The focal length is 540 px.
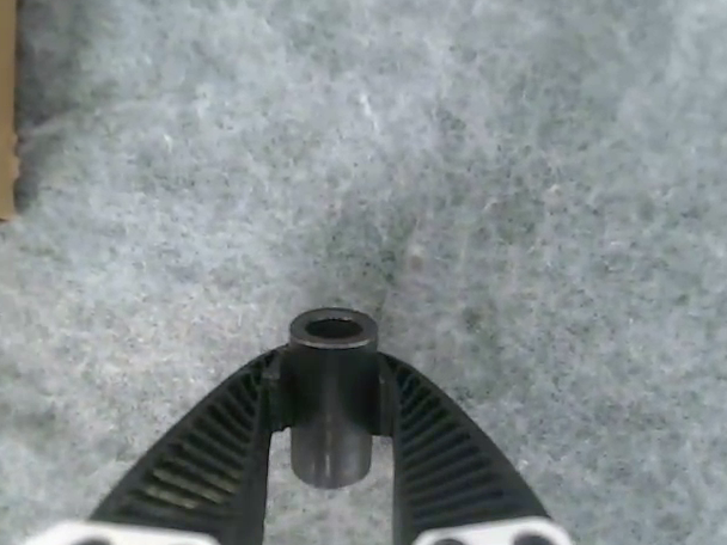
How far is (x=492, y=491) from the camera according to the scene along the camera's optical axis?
0.286 ft

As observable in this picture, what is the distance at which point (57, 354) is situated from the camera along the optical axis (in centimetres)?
14.1

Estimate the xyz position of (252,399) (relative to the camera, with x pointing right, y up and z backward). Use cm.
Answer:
(-2.3, -2.6, -11.2)

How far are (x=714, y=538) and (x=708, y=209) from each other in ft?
0.303

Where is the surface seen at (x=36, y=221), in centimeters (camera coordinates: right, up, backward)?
(-8.3, 1.3, -13.6)

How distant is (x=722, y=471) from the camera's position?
15.0 cm

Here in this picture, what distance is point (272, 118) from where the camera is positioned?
0.437 feet

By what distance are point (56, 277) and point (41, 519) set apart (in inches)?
2.68

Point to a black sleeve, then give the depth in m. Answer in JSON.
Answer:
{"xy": [331, 415], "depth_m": 0.117}

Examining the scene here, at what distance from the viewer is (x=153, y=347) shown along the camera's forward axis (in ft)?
0.463

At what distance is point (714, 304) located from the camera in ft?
0.471

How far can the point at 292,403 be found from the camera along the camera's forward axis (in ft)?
0.395

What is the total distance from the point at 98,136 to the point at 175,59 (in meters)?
0.027

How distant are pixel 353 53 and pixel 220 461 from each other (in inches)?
3.80

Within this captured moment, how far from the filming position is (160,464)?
91 millimetres
